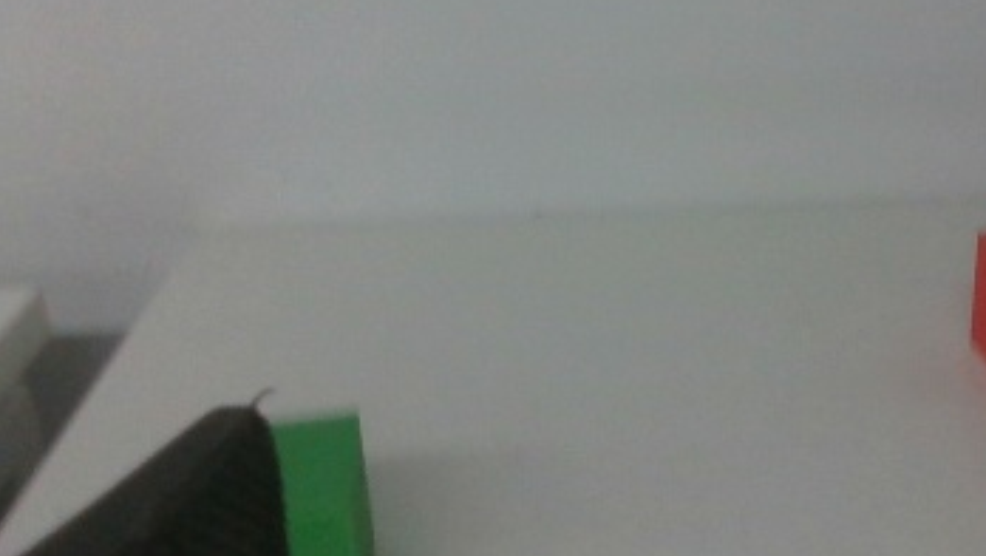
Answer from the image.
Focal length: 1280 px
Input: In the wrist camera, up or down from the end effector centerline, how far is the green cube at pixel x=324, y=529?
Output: Go 0.154 m down.
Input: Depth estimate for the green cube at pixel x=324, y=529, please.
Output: I'd say 0.354 m.
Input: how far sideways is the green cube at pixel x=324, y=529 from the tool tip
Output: Close to 0.089 m left.
